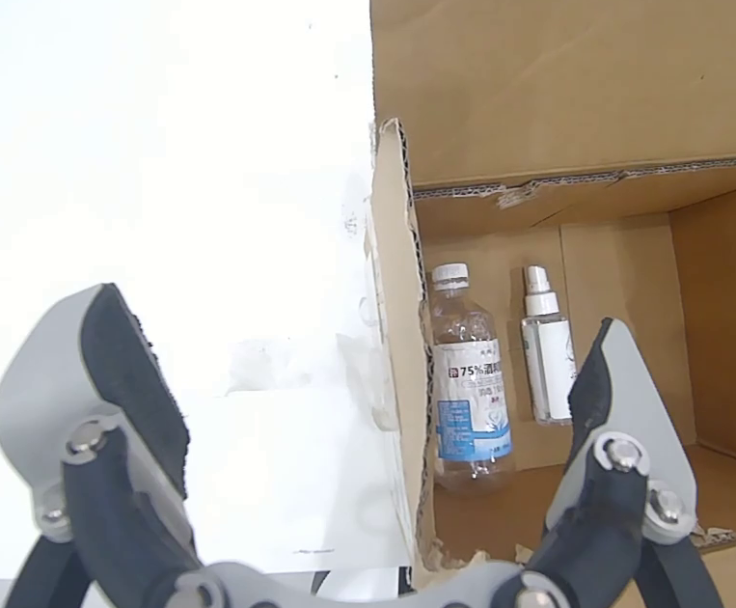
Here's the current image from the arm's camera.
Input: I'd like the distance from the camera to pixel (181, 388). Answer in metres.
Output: It's roughly 0.410 m from the lens.
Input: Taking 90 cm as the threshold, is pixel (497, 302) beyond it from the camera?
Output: Nope.
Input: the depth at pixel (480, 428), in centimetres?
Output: About 35.8 cm from the camera.
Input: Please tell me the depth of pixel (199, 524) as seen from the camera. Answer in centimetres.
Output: Estimated at 40.8 cm.
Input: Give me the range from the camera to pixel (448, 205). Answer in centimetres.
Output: Roughly 29.5 cm from the viewpoint.
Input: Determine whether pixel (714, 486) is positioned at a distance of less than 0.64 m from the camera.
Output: Yep.
